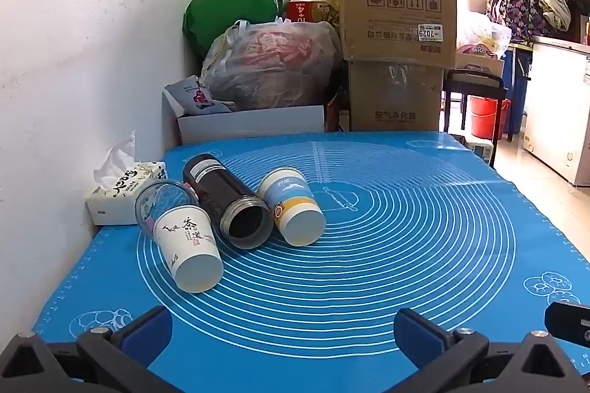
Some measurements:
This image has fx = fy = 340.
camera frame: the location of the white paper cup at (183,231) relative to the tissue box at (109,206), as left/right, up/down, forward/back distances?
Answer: 15.5 cm to the right, 3.5 cm down, 11.8 cm back
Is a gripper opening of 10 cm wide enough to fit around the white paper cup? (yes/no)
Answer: yes
